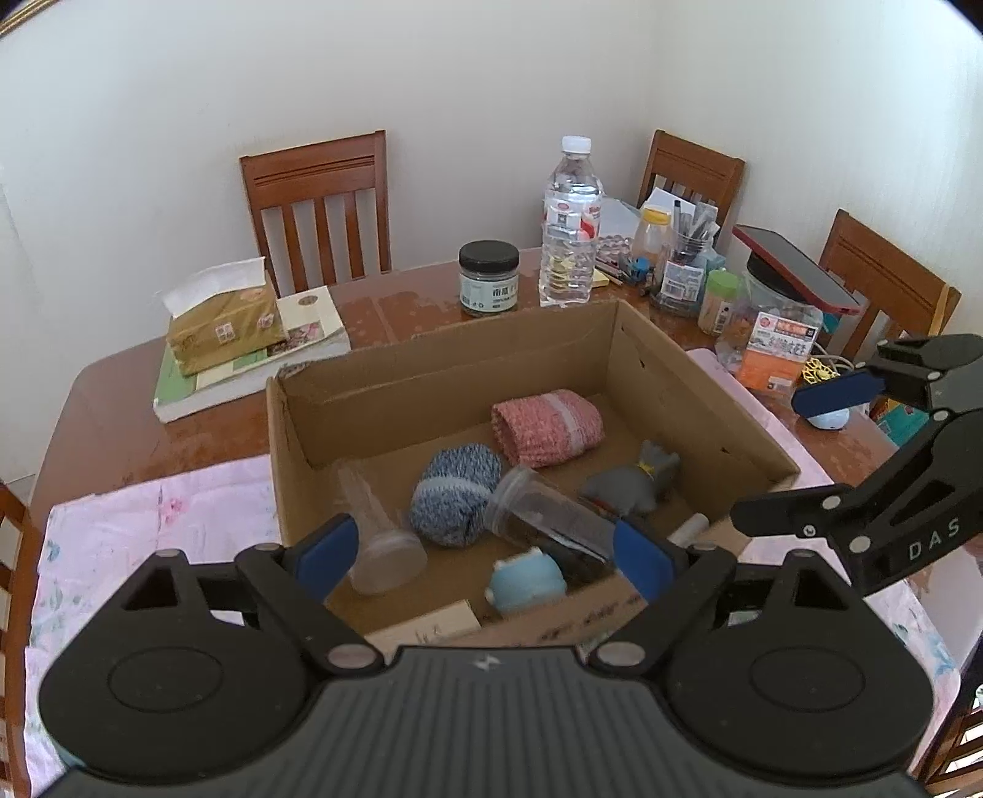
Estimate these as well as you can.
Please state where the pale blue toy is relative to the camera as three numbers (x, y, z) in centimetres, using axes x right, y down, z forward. 2.5, 9.9, 25.4
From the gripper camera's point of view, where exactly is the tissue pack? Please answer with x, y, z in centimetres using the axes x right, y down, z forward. -27.4, -9.8, 41.8
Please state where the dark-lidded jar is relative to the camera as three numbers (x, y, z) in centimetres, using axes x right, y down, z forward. 0.4, -15.6, 50.6
